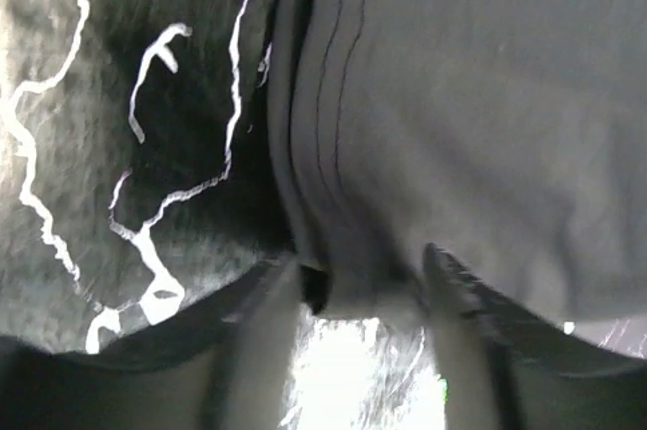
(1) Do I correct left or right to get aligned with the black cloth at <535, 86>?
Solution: right
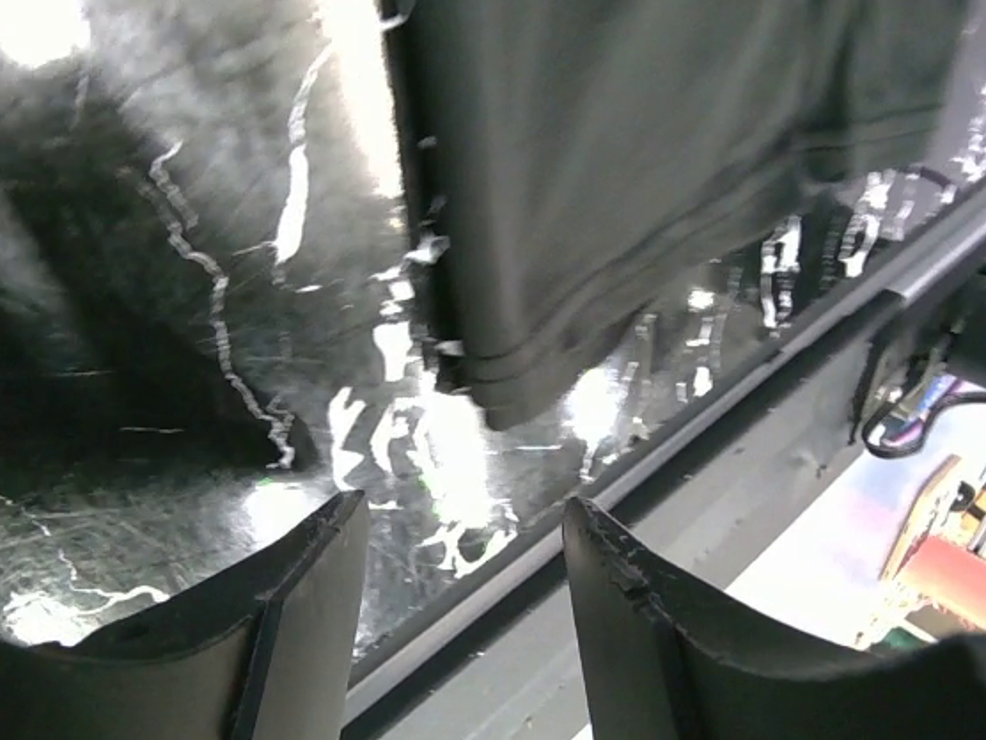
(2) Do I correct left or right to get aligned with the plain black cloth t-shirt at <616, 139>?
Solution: right
